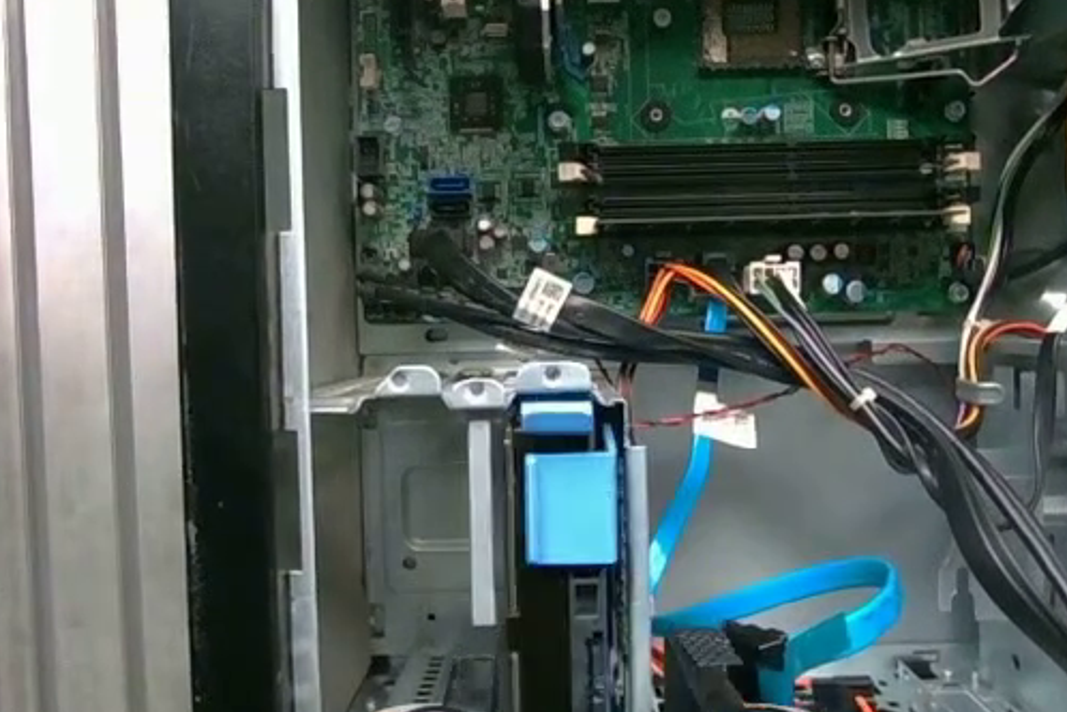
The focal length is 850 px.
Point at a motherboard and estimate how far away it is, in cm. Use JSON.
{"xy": [710, 52], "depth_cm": 33.4}
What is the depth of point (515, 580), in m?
0.204
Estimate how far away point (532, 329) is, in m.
0.280
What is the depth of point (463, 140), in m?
0.339
